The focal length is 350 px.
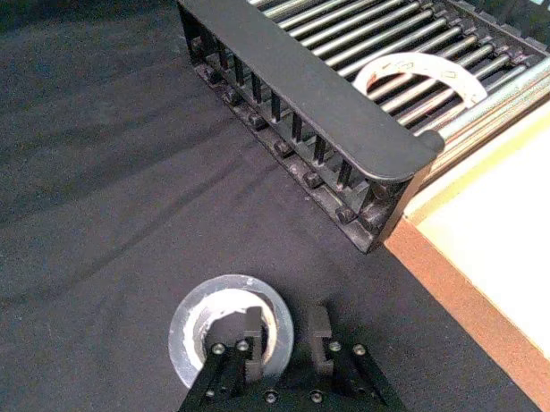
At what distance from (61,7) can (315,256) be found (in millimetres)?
373

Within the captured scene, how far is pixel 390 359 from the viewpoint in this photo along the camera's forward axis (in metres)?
0.178

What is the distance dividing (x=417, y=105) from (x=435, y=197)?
0.106 metres

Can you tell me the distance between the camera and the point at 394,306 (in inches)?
7.58

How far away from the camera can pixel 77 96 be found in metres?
0.292

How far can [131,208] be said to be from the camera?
0.232 m

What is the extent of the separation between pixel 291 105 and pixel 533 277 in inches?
6.64

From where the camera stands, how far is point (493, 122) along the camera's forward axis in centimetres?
18.4

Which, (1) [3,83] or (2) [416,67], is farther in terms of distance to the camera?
(1) [3,83]

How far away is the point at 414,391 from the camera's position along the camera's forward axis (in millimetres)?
170

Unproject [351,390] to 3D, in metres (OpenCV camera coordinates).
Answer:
(0.030, 0.073, 0.137)

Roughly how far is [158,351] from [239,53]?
0.524 feet

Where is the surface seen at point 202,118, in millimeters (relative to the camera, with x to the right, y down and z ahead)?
(-56, -68, 273)

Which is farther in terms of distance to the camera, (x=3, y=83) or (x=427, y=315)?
(x=3, y=83)

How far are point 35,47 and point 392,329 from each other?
386 mm

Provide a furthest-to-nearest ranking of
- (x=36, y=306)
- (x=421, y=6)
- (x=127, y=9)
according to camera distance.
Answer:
(x=127, y=9), (x=421, y=6), (x=36, y=306)

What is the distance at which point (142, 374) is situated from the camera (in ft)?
0.586

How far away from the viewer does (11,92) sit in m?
0.297

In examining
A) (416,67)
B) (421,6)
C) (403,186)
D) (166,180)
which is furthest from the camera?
(421,6)

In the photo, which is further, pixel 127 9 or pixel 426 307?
pixel 127 9

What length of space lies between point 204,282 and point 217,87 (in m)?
0.169

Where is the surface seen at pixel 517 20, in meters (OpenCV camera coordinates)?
(0.199, -0.153, 0.290)

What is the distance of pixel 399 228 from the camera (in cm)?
19.0
